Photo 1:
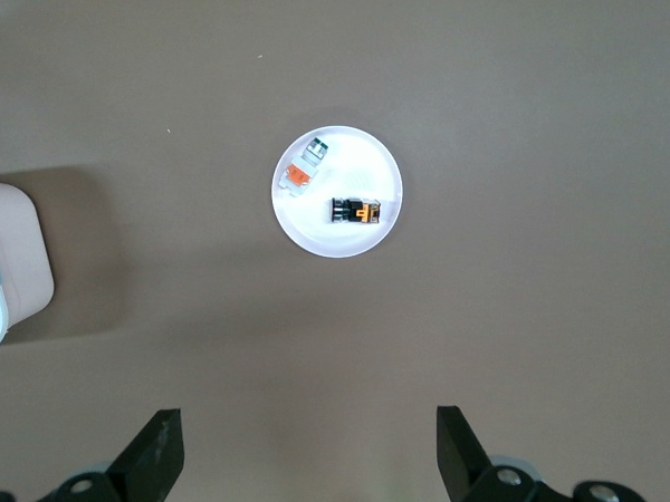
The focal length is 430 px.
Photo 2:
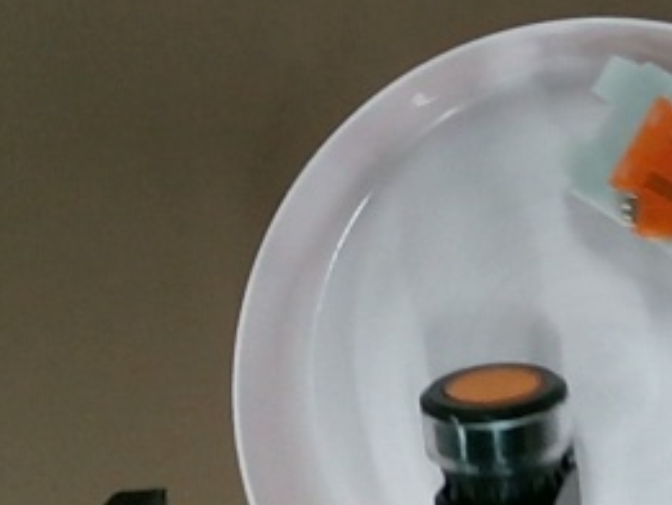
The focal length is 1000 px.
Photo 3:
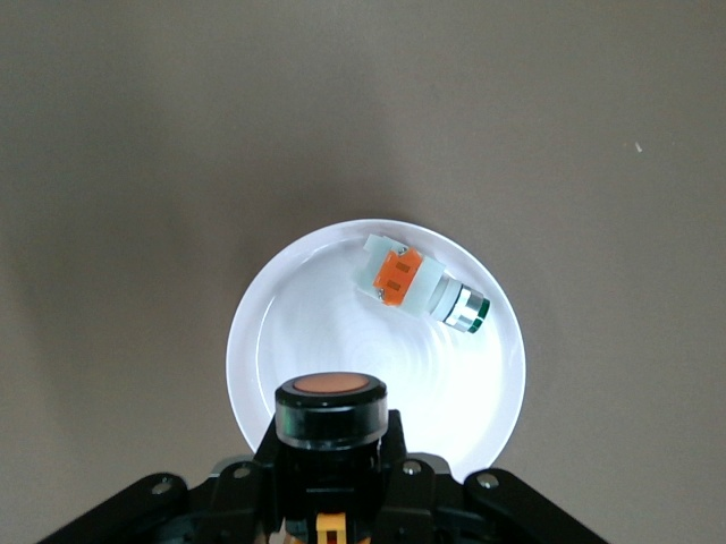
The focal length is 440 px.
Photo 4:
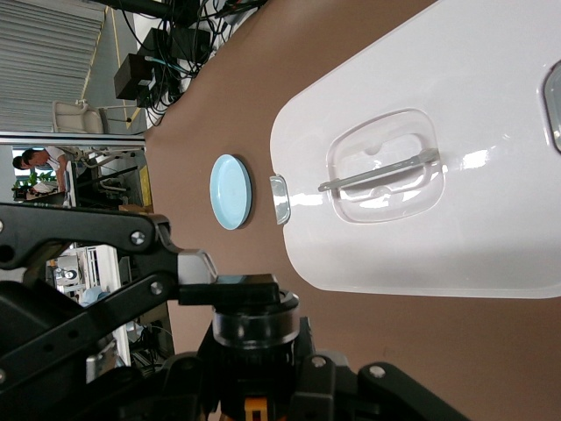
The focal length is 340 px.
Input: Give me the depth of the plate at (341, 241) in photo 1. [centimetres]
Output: approximately 63.5 cm
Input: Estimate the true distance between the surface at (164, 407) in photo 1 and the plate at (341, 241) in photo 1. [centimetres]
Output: approximately 39.4 cm
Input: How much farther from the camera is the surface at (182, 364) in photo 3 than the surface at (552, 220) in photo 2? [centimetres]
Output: 4.2 cm
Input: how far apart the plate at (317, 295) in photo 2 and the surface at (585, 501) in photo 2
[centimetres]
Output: approximately 8.7 cm
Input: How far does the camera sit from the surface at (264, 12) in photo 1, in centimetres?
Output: approximately 59.3 cm
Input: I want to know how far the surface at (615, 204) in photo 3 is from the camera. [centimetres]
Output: approximately 27.6 cm
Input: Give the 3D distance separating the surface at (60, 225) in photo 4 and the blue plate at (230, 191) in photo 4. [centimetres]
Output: approximately 72.0 cm
